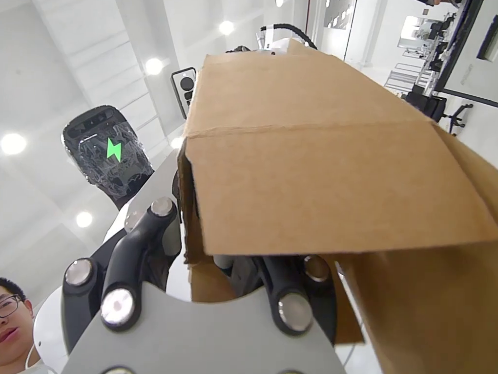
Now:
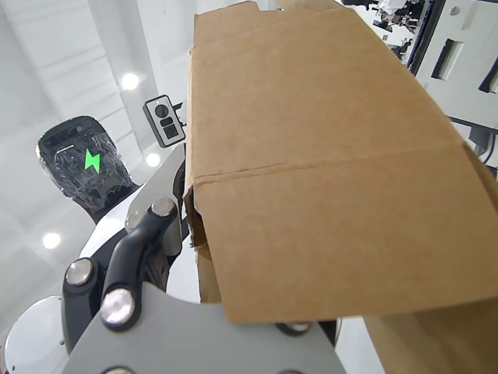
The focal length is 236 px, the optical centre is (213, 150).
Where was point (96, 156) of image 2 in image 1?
[118, 145]
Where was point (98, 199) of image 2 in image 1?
[120, 187]
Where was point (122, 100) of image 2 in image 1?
[146, 86]
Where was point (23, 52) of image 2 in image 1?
[52, 40]
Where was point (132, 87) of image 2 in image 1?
[156, 72]
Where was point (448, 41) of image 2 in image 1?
[496, 17]
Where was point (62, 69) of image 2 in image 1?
[89, 56]
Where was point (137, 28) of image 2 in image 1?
[160, 11]
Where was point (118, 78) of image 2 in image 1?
[142, 63]
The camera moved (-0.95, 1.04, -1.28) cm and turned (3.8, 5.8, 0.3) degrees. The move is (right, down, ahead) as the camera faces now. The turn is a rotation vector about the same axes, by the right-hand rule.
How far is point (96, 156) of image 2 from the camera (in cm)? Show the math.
Match in image 1: (118, 145)
Lens distortion: small
Corrected for the turn = (118, 145) rotated by (-3.8, -5.8, -0.3) degrees = (89, 161)
Shift in x = 89 - 96 = -7 px, too small to triangulate
Depth by eye: about 50.2 cm
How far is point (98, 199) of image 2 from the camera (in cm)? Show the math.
Match in image 1: (120, 187)
Lens distortion: small
Corrected for the turn = (120, 187) rotated by (-3.8, -5.8, -0.3) degrees = (90, 206)
Shift in x = 90 - 98 = -8 px, too small to triangulate
Depth by eye: about 49.9 cm
